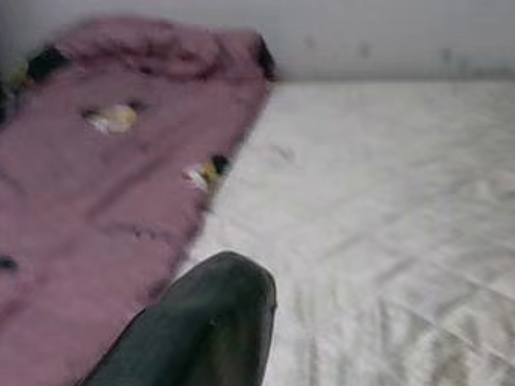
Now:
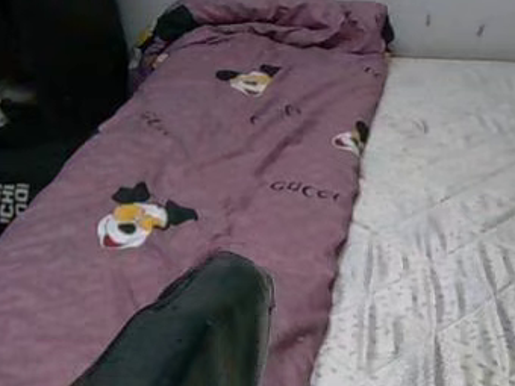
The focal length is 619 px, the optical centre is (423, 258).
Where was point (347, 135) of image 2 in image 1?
[197, 169]
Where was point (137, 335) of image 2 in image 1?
on the gripper
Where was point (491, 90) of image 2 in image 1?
[369, 111]
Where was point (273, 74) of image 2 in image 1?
[139, 110]
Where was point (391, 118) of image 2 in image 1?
[258, 148]
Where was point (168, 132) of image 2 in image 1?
[11, 179]
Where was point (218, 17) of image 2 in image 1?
[88, 54]
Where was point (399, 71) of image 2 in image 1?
[278, 98]
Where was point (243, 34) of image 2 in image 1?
[113, 70]
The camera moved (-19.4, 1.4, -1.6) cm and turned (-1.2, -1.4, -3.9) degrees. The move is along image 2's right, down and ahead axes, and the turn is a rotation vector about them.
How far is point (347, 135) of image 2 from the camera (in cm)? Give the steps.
Match in image 1: (197, 169)
Lens distortion: small
Without the rotation = (197, 169) rotated by (1.2, 1.4, 3.9) degrees = (220, 142)
Disparity in x = 220 - 347 = -127 px
Pixels from centre = 220 - 423 = -203 px
Depth = (focal length * move right - pixels from centre * move ahead) / disparity = (619 * (-19.4) - (-203) * (-1.6)) / (-127) = (-12008.6 - 324.8) / (-127) = -12333.4 / (-127) = 97.1 cm
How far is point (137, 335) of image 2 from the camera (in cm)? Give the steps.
Match in image 1: it moves with the camera, so can't triangulate
Estimated depth ≈ 7.1 cm
